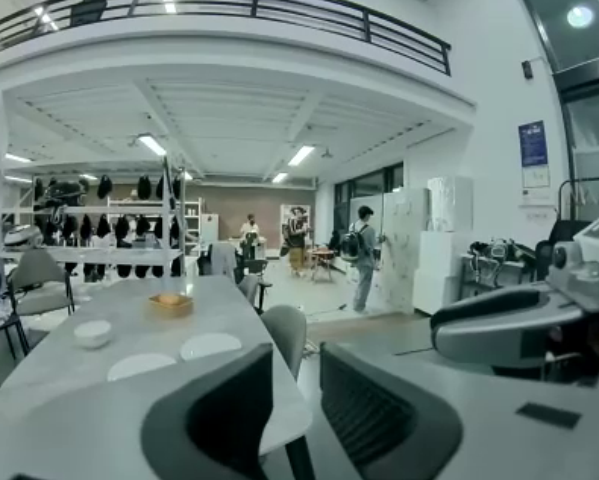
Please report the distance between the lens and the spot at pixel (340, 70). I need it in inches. 67.8 inches
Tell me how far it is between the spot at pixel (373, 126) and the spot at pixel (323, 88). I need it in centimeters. 164.7 centimeters
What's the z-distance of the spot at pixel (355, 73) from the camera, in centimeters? 176.2 centimeters
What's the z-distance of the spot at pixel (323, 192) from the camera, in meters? 4.786 meters
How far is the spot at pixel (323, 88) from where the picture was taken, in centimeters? 188.6 centimeters
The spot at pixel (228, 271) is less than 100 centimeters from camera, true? no
